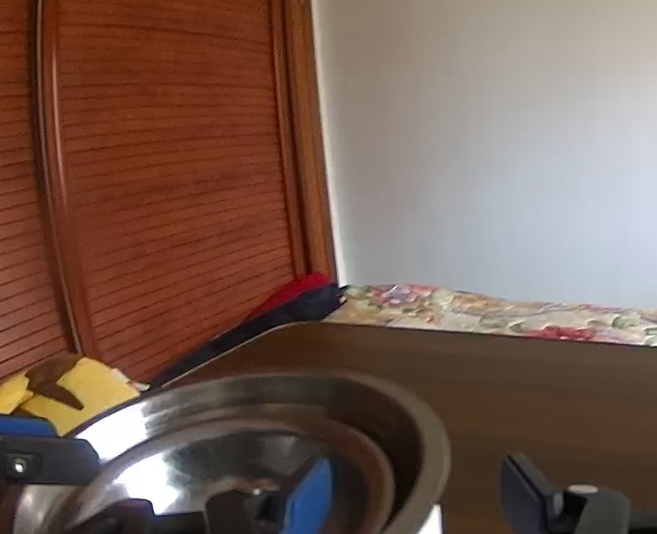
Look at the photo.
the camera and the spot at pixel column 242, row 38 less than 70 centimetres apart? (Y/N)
N
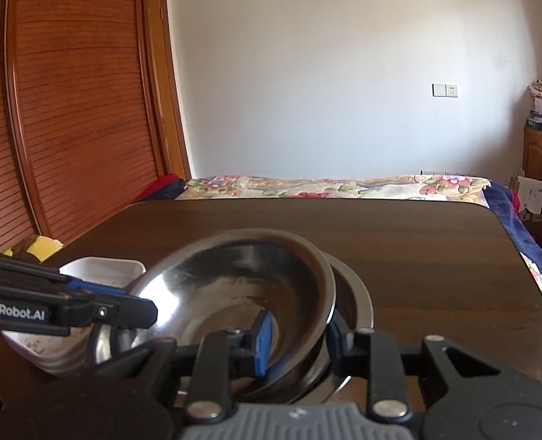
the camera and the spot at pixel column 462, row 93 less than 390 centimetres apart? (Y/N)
Y
